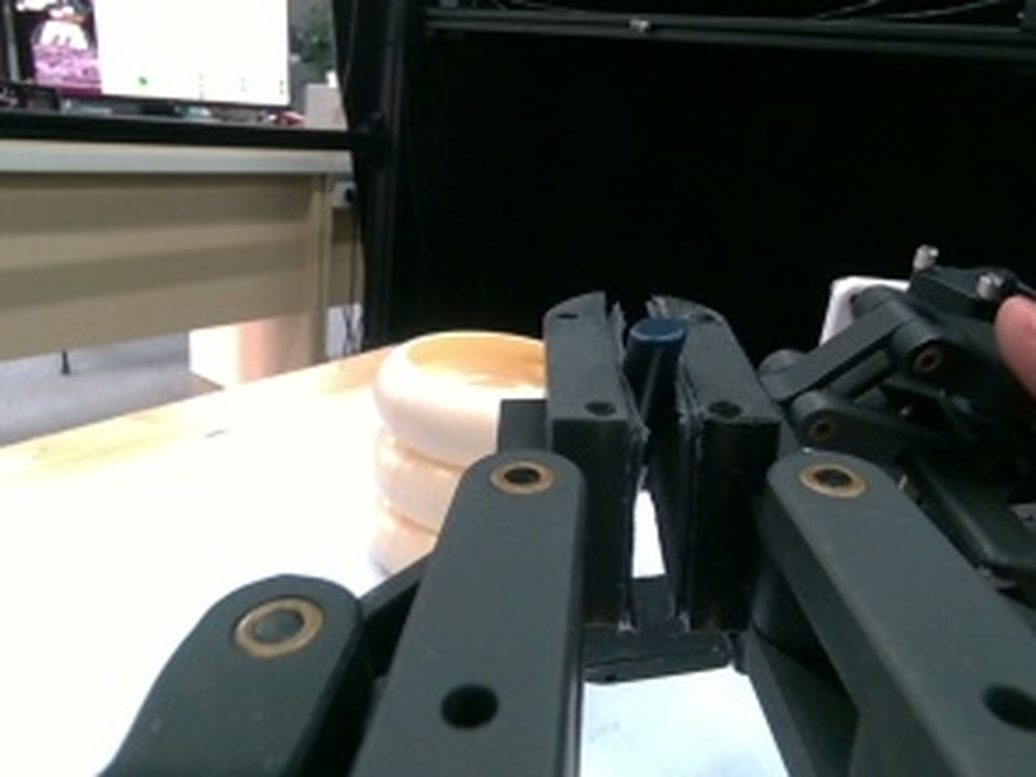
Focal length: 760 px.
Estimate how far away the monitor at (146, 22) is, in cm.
183.5
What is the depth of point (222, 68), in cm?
204.1
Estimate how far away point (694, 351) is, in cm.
10.4
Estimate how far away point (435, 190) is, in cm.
147.1
